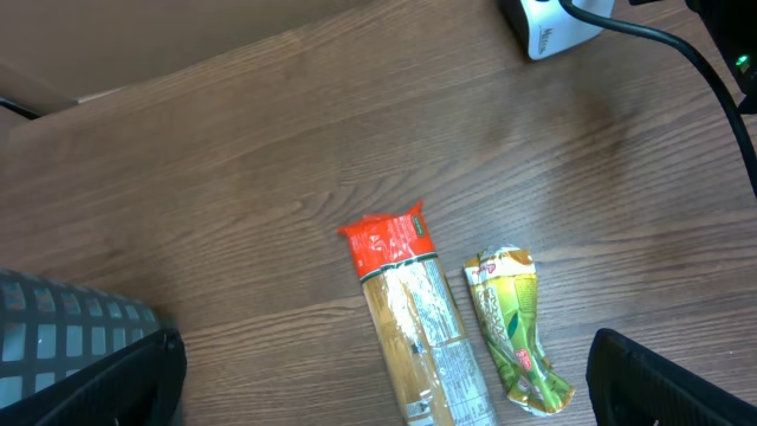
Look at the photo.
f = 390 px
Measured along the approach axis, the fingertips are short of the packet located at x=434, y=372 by 17 cm.
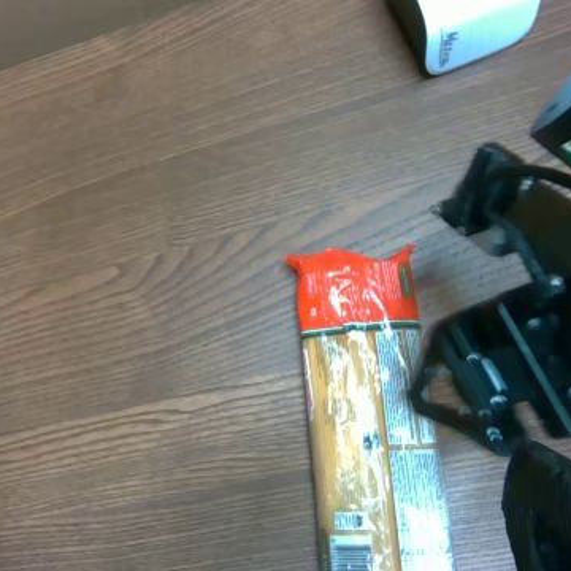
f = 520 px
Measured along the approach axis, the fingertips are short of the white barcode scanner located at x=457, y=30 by 37 cm.
